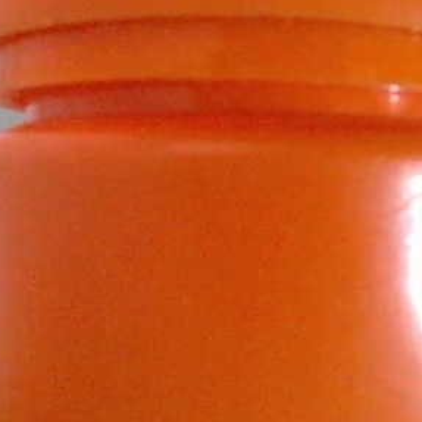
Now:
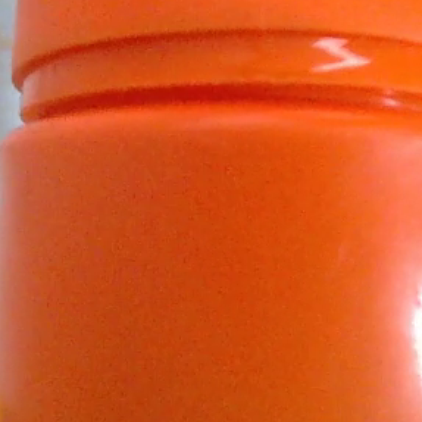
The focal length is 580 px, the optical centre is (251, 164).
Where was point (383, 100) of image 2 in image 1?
moved
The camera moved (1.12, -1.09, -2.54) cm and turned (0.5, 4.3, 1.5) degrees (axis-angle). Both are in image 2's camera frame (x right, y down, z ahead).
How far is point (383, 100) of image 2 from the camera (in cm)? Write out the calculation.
Same point in image 1: it moved, so can't triangulate
Depth ~ 5.3 cm
